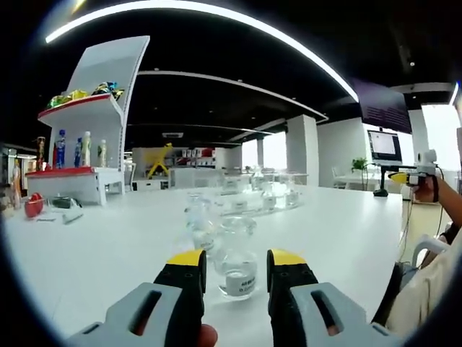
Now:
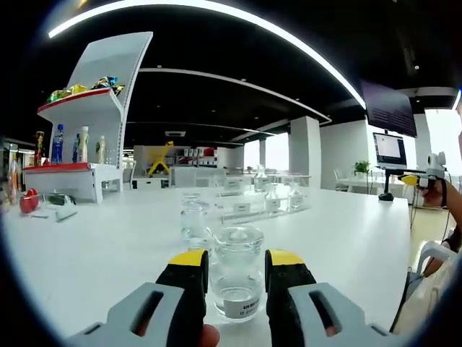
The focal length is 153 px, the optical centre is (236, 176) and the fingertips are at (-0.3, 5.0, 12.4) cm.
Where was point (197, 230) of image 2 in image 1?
[200, 224]
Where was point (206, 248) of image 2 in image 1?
[207, 243]
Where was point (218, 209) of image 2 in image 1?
[218, 206]
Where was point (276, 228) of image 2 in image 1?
[273, 224]
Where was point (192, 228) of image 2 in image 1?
[196, 222]
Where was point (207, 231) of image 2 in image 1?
[209, 225]
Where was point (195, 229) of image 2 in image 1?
[199, 223]
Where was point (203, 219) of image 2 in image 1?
[205, 214]
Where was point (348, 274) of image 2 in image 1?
[344, 269]
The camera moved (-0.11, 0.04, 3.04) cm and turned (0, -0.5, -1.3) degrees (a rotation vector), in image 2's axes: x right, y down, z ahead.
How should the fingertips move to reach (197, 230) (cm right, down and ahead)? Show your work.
Match in image 1: (200, 224)
Lens distortion: small
Corrected for the turn = (200, 224) rotated by (0, 0.5, 1.3) degrees = (200, 223)
Disparity in y = 223 − 230 = -7 px, too small to triangulate
Depth by eye ≈ 18.8 cm
Right of the camera ≈ -5.1 cm
Down from the camera ≈ 7.2 cm
From the fingertips = (right, down, depth) − fingertips = (-5.1, 7.2, 18.8) − (-0.3, 5.0, 12.4) = (-4.8, 2.2, 6.4) cm
Between the fingers? no
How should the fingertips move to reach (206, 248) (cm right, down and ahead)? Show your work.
Match in image 1: (207, 243)
Lens distortion: small
Corrected for the turn = (207, 243) rotated by (0, 0.5, 1.3) degrees = (207, 242)
Disparity in y = 242 − 248 = -6 px, too small to triangulate
Depth by eye ≈ 18.6 cm
Right of the camera ≈ -3.9 cm
Down from the camera ≈ 9.6 cm
From the fingertips = (right, down, depth) − fingertips = (-3.9, 9.6, 18.6) − (-0.3, 5.0, 12.4) = (-3.6, 4.6, 6.2) cm
Between the fingers? no
